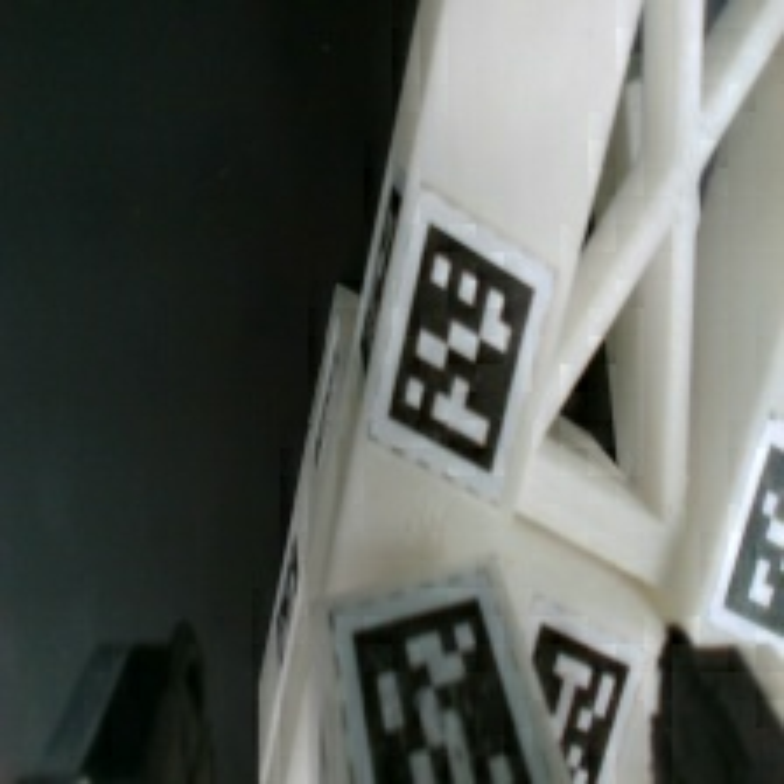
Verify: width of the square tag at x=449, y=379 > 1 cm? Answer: Yes
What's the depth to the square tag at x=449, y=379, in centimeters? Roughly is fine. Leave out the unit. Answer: 10
